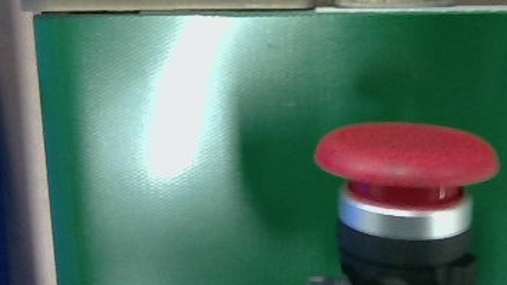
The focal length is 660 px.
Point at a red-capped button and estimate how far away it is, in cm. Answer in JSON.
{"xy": [378, 153], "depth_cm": 14.2}
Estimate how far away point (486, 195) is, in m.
0.194
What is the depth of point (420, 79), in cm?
18.8
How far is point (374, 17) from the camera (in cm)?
18.4
